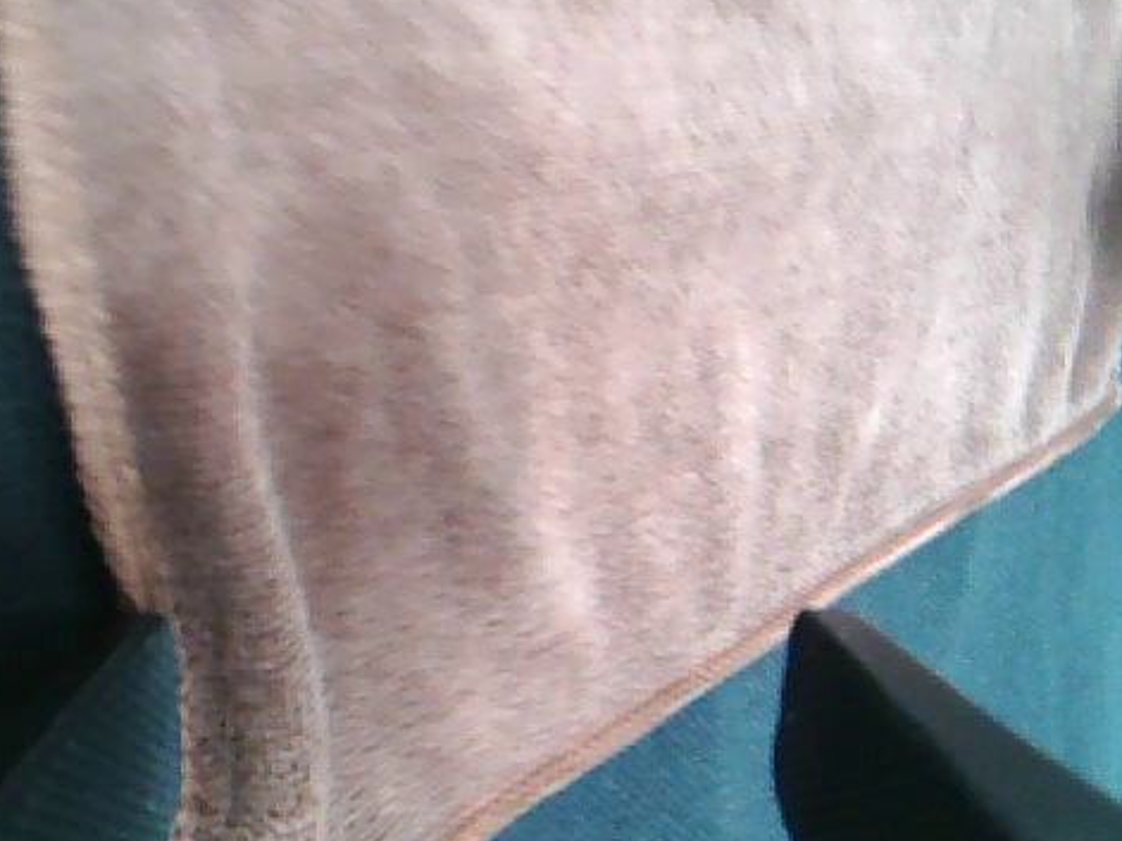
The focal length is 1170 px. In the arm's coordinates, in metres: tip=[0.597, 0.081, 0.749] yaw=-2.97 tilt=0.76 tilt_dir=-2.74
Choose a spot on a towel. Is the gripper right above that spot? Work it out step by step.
Towel: pixel (551, 298)
Going straight down, the gripper lands at: (324, 623)
Error right in the image ≈ 0.042 m
Error up in the image ≈ 0.035 m
Image right, in the arm's axes = (cos(yaw), sin(yaw)) = (cos(-2.97), sin(-2.97)) = (-0.985, -0.171)
Image up, in the arm's axes = (-sin(yaw), cos(yaw)) = (0.171, -0.985)
Move = error right × image right + error up × image up = 0.042 × (-0.985, -0.171) + 0.035 × (0.171, -0.985) = (-0.035, -0.042) m
New position = tip + move = (0.597, 0.081) + (-0.035, -0.042) = (0.562, 0.039) m
Distance to move = √((-0.035)² + (-0.042)²) = 0.055 m
Lined up (within 0.02 m)? 0.055 ≥ 0.02, so no
